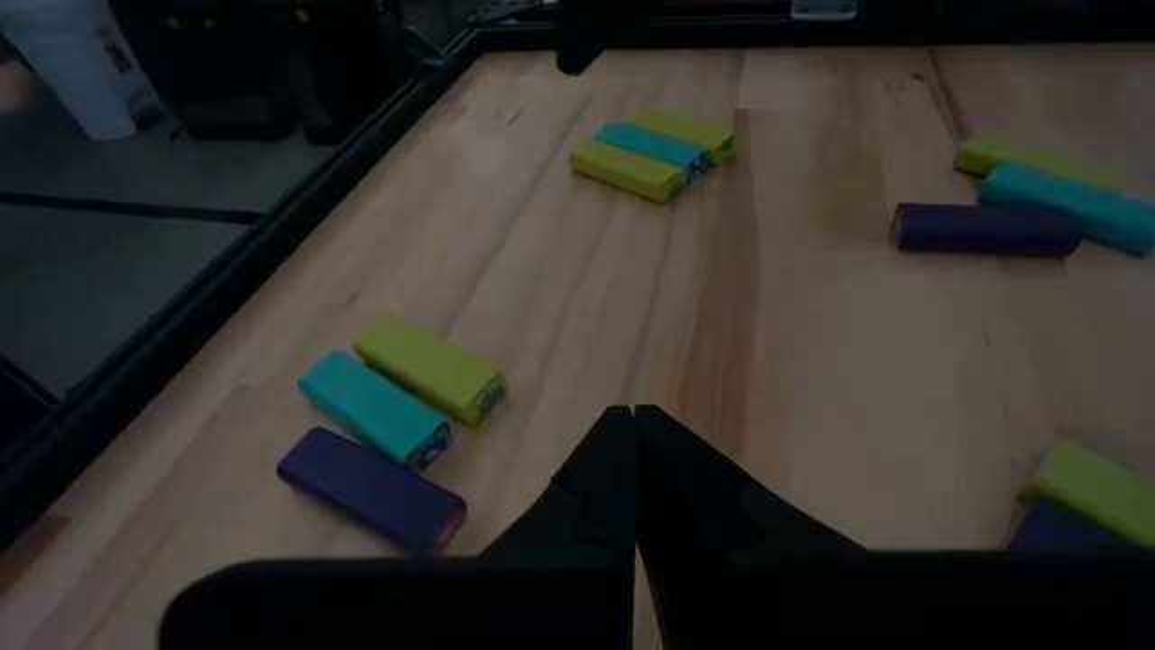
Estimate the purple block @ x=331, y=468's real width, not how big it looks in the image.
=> 2.4 centimetres
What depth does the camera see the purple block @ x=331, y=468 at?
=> 22.3 centimetres
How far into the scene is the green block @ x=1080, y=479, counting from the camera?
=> 18.8 centimetres
